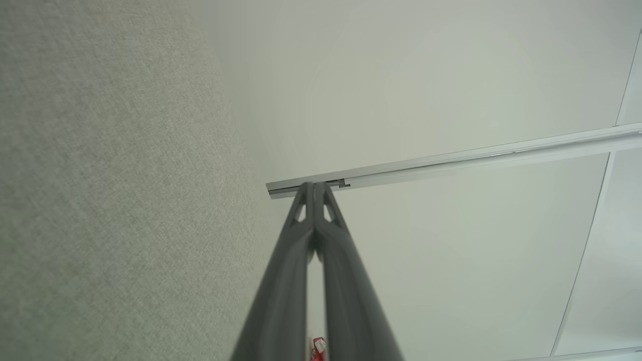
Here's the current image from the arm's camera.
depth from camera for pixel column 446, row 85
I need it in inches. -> Around 25.0 inches.
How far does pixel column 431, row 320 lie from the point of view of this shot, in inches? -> Around 39.8 inches.
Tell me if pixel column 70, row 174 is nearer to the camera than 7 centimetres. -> No.
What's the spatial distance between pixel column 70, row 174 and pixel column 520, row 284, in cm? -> Around 120.4 centimetres.
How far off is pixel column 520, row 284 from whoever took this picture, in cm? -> Around 86.0 centimetres.
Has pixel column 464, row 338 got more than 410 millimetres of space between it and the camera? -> Yes.
